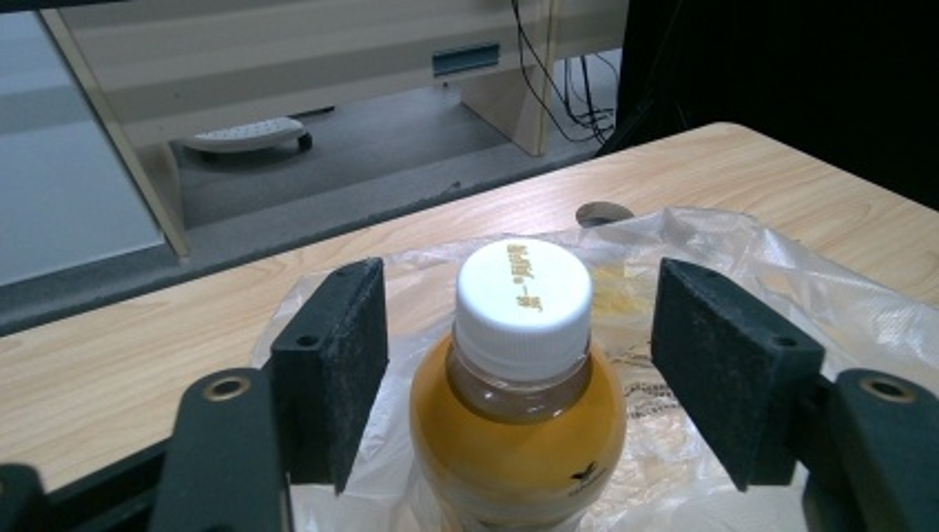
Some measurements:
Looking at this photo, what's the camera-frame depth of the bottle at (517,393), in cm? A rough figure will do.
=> It's roughly 11 cm from the lens.
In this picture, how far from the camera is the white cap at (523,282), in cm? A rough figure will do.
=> 10 cm from the camera.
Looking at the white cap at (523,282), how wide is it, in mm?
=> I'd say 27 mm.
